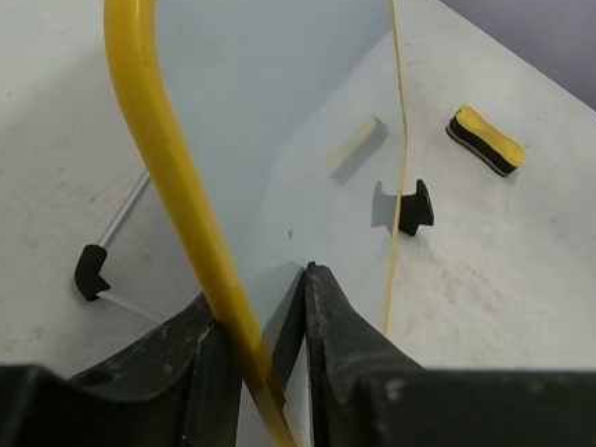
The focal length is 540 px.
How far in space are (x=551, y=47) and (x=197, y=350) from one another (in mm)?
803

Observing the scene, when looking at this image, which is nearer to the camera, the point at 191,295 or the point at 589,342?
the point at 191,295

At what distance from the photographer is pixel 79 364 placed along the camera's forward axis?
0.218m

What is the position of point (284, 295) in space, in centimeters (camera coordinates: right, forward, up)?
(-0.3, 13.2, -1.7)

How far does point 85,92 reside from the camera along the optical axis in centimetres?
31.1

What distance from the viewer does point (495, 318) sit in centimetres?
35.9

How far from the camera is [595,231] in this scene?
1.666ft

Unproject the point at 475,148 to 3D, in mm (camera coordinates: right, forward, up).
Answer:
(159, 488, 67)

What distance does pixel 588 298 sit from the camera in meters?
0.430

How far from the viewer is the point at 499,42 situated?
76.8 cm

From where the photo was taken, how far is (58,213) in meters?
0.255

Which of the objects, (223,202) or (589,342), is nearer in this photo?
(223,202)

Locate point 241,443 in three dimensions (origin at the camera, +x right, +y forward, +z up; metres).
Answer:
(-0.024, 0.229, -0.093)

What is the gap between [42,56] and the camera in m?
0.313

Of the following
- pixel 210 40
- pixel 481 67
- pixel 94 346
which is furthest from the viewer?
pixel 481 67

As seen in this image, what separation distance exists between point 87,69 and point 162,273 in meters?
0.146

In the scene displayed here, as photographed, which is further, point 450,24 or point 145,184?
point 450,24

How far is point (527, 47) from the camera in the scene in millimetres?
760

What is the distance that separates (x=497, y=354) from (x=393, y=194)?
0.121 meters

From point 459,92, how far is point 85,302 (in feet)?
1.465

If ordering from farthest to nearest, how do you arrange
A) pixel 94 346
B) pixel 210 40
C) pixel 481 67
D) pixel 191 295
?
pixel 481 67 > pixel 191 295 > pixel 94 346 > pixel 210 40

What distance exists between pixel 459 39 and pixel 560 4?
18.0 cm

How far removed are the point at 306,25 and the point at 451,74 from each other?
463 mm
